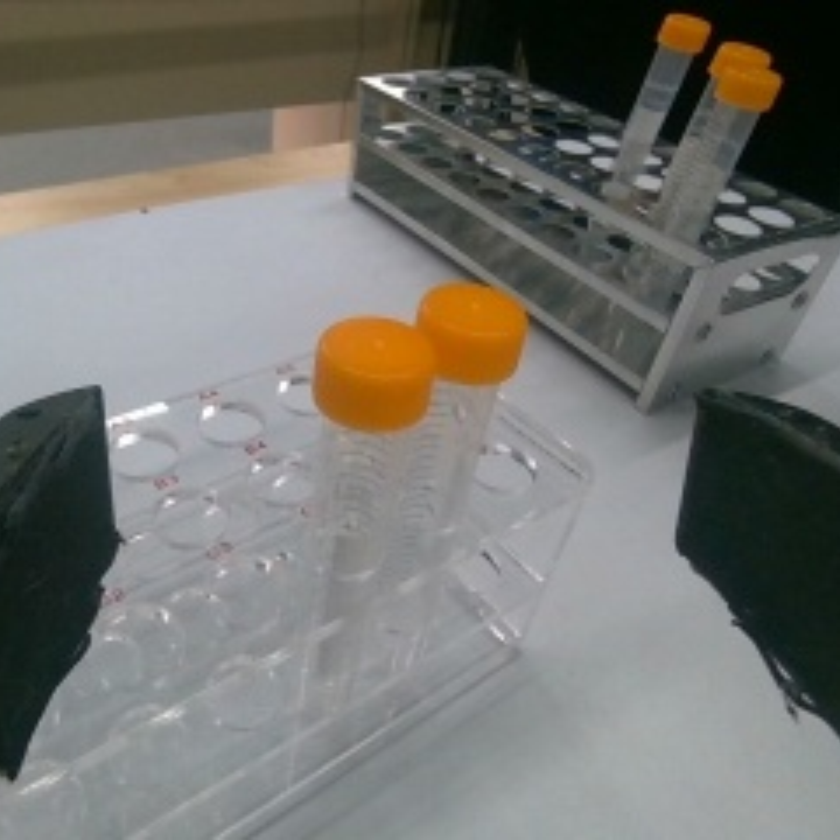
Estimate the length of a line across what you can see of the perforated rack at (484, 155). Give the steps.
Real size ≈ 25.6 cm
Edge pixels: (355, 147), (793, 333)
Size in pixels = √((793 − 355)² + (333 − 147)²) = 476 px
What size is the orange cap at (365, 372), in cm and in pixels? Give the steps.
Real size ≈ 2.0 cm
Edge pixels: (315, 366), (433, 382)
Size in pixels = √((433 − 315)² + (382 − 366)²) = 119 px
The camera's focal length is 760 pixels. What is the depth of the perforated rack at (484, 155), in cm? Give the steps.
Distance = focal length × real size / size in pixels = 760 × 25.6 / 476 = 40.9 cm
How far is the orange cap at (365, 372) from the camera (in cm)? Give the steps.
Distance = focal length × real size / size in pixels = 760 × 2.0 / 119 = 12.8 cm
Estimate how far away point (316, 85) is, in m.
1.722
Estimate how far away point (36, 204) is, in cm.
48.9
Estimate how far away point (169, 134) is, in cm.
253.5
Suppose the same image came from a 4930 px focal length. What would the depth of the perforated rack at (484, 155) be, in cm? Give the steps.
Distance = focal length × real size / size in pixels = 4930 × 25.6 / 476 = 265.1 cm
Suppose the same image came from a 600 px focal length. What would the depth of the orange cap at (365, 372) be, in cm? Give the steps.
Distance = focal length × real size / size in pixels = 600 × 2.0 / 119 = 10.1 cm
